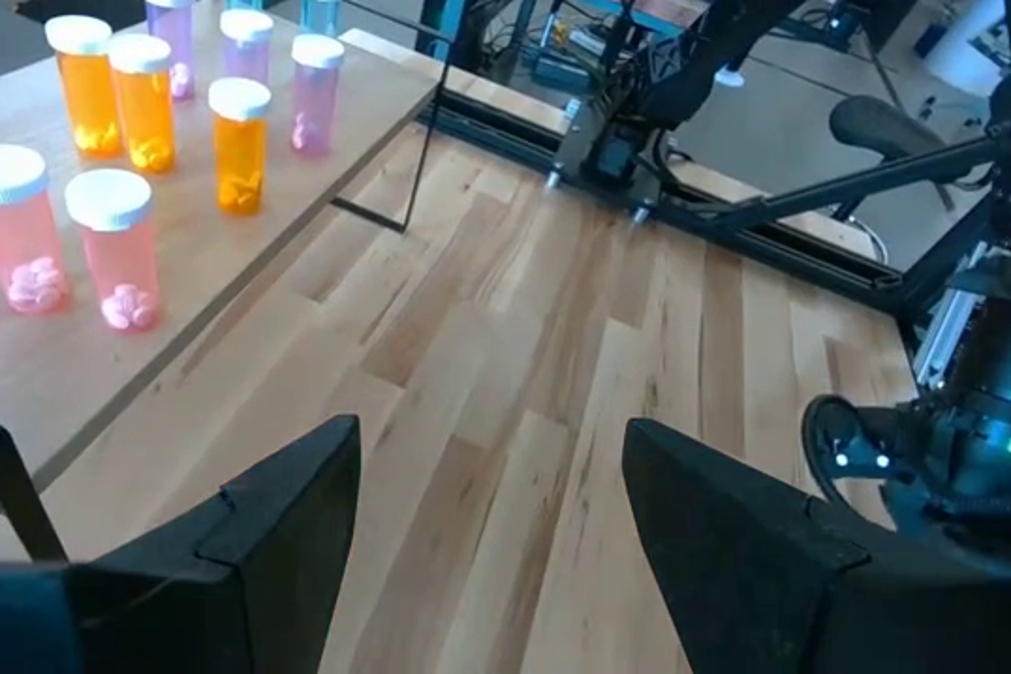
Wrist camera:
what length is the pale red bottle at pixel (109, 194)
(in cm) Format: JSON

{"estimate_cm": 6.2}

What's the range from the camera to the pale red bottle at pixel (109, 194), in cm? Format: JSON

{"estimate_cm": 20.6}

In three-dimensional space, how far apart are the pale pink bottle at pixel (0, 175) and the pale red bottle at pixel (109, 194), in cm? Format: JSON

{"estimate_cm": 3.3}

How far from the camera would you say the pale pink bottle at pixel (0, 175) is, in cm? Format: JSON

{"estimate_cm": 19.9}

